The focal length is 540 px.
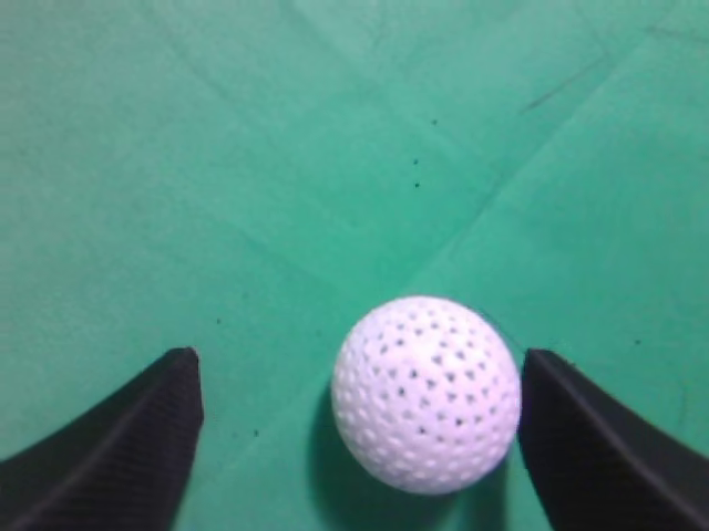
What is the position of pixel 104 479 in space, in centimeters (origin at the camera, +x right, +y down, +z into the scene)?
(-3.3, 3.1, 7.3)

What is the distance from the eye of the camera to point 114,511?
7.3cm

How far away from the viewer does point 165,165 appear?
0.136 m

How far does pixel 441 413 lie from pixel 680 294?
99 mm

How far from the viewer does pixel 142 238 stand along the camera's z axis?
0.438 feet

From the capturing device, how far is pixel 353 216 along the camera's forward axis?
0.471 feet

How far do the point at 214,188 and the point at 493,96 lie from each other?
0.081m

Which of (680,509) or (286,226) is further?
(286,226)

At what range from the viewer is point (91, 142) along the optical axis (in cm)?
13.3

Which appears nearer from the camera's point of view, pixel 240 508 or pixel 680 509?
pixel 680 509

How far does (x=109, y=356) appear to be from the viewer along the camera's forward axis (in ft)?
0.426

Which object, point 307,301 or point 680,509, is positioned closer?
point 680,509

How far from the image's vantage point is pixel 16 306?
127 mm

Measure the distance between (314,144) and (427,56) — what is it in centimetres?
4.1

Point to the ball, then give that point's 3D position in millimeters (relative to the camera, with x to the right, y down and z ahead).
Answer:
(428, 394), at (14, 27, 101)

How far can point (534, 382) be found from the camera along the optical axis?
0.108 meters

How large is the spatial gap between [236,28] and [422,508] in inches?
5.21

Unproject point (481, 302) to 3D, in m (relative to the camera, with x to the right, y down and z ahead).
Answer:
(0.034, 0.015, 0.148)
